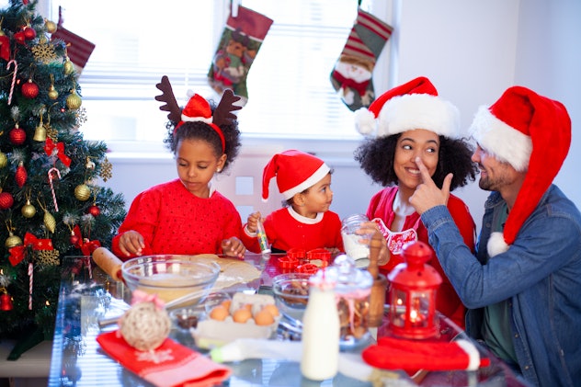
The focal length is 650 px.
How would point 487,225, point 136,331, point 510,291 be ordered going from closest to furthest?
1. point 136,331
2. point 510,291
3. point 487,225

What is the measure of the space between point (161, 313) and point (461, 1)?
2472 millimetres

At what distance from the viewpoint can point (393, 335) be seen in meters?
1.40

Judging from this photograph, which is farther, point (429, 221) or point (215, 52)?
point (215, 52)

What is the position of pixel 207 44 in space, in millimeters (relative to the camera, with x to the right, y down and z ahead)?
(-419, -750, 3264)

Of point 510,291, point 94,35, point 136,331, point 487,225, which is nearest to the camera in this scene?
point 136,331

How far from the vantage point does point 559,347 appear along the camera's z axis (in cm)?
182

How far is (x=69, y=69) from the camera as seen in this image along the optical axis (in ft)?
7.71

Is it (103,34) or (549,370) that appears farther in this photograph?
(103,34)

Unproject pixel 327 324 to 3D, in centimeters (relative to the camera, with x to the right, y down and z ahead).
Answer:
(7, 24, 119)

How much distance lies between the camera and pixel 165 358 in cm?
125

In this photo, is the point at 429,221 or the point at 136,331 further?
the point at 429,221

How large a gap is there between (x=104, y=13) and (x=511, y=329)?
238 centimetres

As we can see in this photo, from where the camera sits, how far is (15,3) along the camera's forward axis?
89.7 inches

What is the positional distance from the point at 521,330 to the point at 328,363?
0.85 metres

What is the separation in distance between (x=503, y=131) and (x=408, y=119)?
0.45m

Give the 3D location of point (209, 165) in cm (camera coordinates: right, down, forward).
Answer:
(-29, -10, 234)

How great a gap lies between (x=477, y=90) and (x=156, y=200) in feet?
5.76

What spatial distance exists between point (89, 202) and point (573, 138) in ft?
6.25

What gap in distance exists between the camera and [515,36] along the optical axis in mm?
3227

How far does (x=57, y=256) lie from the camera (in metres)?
2.34

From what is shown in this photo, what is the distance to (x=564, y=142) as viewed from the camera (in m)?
1.83

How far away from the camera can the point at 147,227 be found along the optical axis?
2.32 m
